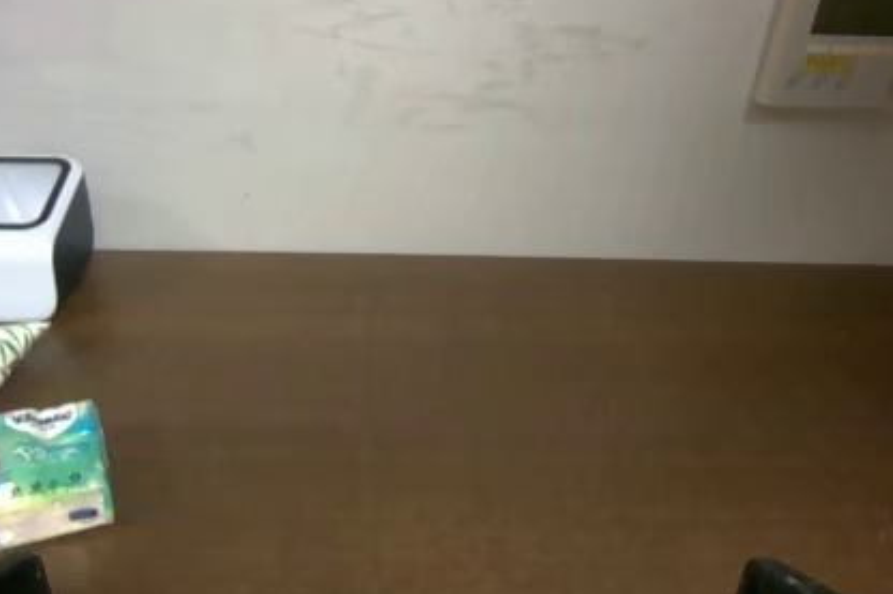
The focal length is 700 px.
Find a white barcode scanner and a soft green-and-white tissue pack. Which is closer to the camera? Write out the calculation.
White barcode scanner: at (11, 234), depth ≈ 47.7 cm
Soft green-and-white tissue pack: at (48, 500), depth ≈ 31.3 cm
Depths: 31.3 < 47.7
Closer to the camera: soft green-and-white tissue pack
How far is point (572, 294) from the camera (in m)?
0.575
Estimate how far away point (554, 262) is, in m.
0.632
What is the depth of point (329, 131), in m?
0.577
